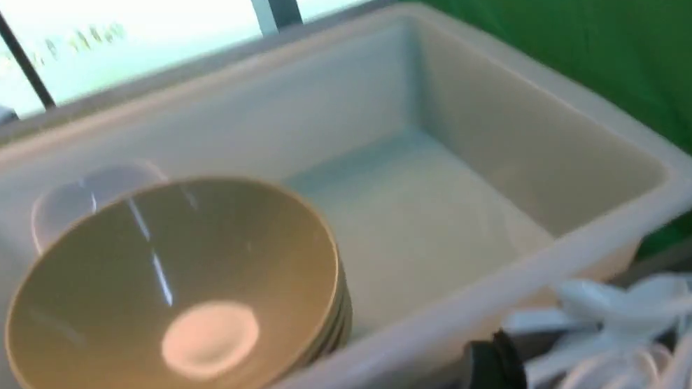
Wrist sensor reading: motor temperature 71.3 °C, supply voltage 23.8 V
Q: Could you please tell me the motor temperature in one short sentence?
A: The motor temperature is 71.3 °C.
Q: Work out how far pixel (662, 50) is from the camera's viewpoint. Answer in cm. Leave out the unit.
A: 36.6
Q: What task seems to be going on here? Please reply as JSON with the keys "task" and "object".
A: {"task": "placing or picking up items in a bin", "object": "stacked bowls"}
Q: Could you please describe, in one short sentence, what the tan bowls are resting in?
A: The tan bowls are resting in a whitish, open-topped plastic bin.
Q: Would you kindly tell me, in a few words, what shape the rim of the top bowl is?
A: Round
Q: So how far away from us is the spot at pixel (604, 306) in this picture, in cm? Leave out the unit.
A: 31.8
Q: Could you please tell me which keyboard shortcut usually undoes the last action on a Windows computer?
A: Ctrl+Z
Q: how far between the spot at pixel (604, 306) and pixel (331, 125)
Answer in cm. Leave out the unit.
A: 31.2
